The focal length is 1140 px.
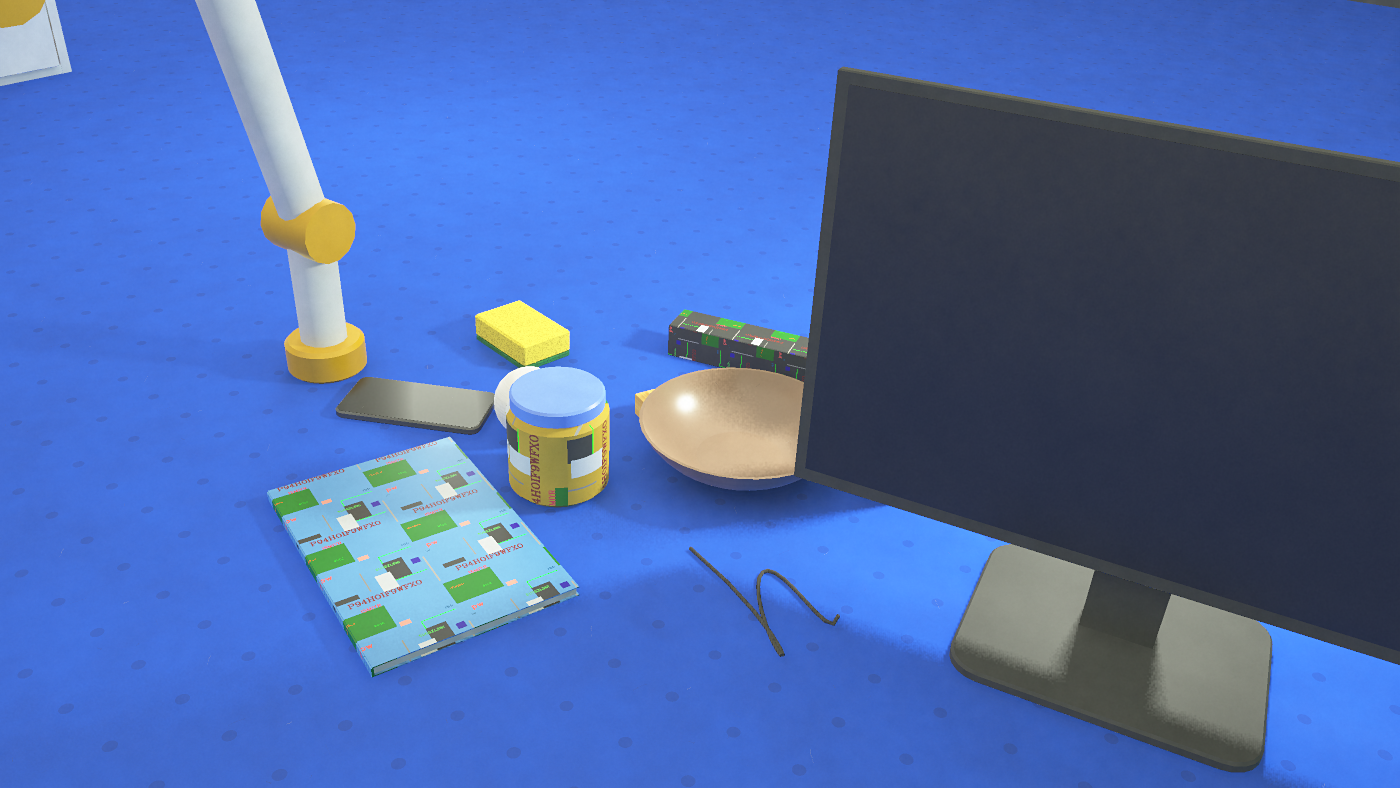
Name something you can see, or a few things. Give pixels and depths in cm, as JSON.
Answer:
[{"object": "phone", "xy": [417, 405], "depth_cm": 111.0}, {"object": "bowl", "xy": [727, 426], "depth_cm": 111.0}]

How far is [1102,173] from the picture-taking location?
28.00 inches

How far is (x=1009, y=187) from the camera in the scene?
741mm

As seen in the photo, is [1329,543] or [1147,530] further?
[1147,530]

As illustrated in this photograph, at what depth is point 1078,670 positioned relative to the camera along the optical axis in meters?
0.839

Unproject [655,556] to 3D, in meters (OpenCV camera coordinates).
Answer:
(-0.037, 0.134, 0.944)

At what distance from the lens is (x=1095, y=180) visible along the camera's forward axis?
0.715m

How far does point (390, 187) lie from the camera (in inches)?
63.41

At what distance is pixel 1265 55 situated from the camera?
98.54 inches

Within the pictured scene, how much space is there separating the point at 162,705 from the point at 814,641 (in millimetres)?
464

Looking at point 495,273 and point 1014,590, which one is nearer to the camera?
point 1014,590

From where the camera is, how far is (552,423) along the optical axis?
94.7 centimetres

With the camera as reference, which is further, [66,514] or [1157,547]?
[66,514]

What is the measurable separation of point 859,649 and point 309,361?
61.9 centimetres

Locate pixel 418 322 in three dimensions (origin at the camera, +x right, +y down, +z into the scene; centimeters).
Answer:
(-31.4, -8.0, 127.3)

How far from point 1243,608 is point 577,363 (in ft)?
2.230

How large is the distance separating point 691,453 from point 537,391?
0.171 metres

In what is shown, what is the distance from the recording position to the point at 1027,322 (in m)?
0.778
